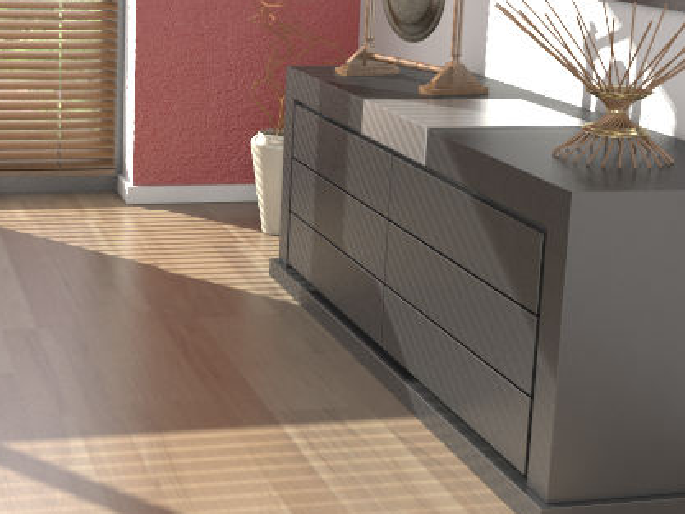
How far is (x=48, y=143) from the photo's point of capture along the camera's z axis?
5.05m

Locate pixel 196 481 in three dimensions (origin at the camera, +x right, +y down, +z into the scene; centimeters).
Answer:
(-27, 42, 272)

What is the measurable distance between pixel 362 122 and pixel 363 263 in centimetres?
33

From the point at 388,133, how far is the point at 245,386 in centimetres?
65

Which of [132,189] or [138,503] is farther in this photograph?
[132,189]

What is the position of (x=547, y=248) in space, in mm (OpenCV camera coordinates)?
(354, -15, 2556)

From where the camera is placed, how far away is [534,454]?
264 cm

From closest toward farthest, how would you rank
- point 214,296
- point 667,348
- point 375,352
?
point 667,348 < point 375,352 < point 214,296

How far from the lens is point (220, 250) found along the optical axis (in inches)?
174

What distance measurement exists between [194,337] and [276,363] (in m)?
0.27

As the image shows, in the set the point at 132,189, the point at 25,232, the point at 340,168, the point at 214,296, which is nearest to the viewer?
the point at 340,168

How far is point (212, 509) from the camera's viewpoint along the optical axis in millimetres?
2606

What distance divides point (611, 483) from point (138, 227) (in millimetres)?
2378

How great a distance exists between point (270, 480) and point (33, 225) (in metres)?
2.11

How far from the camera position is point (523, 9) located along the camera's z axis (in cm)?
388

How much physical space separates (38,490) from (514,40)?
1.93 meters

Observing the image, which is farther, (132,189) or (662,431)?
(132,189)

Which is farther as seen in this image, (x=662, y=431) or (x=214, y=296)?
(x=214, y=296)

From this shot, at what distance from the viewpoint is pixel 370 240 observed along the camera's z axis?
3415 mm

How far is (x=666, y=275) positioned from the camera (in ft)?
8.40

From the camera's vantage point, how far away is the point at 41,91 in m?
5.01

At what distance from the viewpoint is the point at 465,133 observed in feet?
9.87

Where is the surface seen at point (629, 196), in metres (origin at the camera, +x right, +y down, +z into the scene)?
(0.48, -0.10, 2.50)
